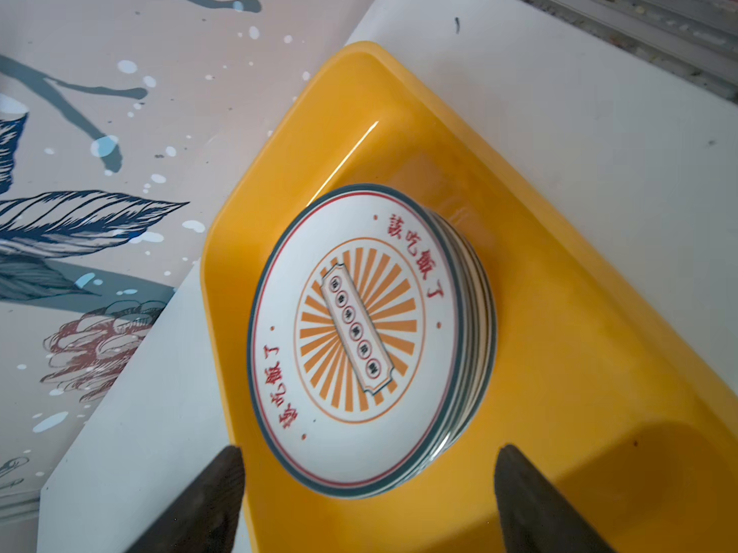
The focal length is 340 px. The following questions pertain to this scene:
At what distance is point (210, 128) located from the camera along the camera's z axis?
398 millimetres

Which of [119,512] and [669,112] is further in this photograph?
[119,512]

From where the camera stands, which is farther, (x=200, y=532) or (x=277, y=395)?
(x=277, y=395)

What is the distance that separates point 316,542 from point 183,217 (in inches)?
15.63

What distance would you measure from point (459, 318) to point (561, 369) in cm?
7.7

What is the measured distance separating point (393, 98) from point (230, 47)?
20.1 cm

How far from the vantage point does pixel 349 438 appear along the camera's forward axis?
20.9 centimetres

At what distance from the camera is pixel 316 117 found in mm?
288

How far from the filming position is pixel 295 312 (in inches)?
10.45

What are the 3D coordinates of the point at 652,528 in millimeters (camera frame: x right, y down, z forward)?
(127, 105, 153)

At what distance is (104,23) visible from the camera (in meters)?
0.297

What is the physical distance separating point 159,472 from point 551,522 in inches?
20.47

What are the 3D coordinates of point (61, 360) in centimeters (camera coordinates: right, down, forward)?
(-48.5, 12.4, 53.7)

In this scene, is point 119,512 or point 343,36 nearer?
point 343,36

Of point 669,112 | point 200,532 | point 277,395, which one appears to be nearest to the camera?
point 200,532

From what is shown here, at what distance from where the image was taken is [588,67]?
215 mm

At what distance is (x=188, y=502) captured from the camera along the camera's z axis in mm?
73

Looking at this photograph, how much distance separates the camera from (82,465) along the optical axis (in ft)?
1.988

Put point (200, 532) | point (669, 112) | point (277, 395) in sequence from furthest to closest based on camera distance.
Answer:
1. point (277, 395)
2. point (669, 112)
3. point (200, 532)

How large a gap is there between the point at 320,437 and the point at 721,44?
341 millimetres

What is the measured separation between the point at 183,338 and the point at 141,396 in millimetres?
131

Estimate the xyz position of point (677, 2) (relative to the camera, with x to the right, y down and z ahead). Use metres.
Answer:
(0.212, -0.177, 0.227)

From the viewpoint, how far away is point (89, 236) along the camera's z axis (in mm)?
424
